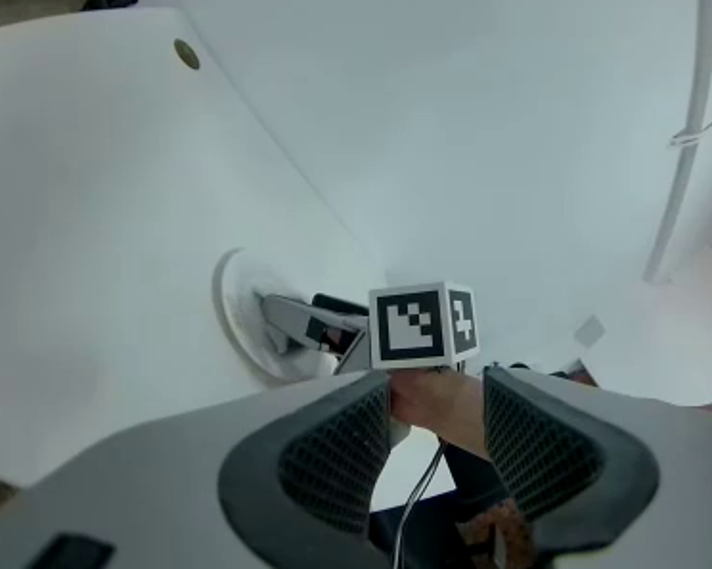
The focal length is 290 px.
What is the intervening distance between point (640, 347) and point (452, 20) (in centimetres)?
216.6

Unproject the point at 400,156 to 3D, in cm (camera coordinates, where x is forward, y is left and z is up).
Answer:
(64.0, -9.7, 30.5)

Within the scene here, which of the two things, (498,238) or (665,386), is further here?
(665,386)

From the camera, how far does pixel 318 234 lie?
597 millimetres

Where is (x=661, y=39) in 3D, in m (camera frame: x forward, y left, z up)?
(0.334, -0.865, 0.711)

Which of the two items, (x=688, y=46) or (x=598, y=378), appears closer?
(x=688, y=46)

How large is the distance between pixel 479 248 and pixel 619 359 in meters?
1.517

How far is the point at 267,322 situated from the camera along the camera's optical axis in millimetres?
331

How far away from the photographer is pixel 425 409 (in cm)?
25.3

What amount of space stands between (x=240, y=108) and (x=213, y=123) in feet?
0.436

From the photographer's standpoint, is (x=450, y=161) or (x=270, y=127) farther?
(x=450, y=161)

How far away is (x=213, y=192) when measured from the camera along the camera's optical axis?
0.351 meters

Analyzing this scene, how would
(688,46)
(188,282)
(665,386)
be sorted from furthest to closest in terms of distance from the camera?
(665,386)
(688,46)
(188,282)

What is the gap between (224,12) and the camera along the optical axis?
0.390 m

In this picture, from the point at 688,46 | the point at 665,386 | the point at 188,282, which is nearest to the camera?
the point at 188,282

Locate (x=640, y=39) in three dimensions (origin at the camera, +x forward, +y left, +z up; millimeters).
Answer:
(355, -758, 674)

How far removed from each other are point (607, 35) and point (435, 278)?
0.937 metres

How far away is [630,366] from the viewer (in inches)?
52.96

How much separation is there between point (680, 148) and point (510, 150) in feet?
3.106

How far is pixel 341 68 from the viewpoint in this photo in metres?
0.485

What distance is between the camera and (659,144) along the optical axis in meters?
0.613

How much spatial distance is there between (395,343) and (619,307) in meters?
2.159

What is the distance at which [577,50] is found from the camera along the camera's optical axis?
420 mm
